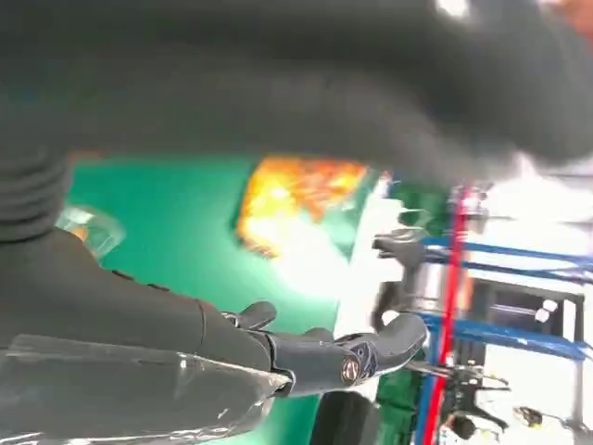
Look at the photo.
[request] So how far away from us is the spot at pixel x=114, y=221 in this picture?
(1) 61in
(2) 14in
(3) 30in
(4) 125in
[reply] 2
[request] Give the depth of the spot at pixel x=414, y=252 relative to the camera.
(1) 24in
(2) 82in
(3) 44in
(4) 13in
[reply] 3
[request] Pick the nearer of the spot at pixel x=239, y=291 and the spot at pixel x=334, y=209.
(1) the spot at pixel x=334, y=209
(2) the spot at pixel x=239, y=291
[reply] 2
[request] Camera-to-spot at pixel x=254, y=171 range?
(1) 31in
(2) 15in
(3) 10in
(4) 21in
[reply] 4
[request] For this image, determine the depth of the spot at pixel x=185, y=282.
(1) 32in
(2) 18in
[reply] 2
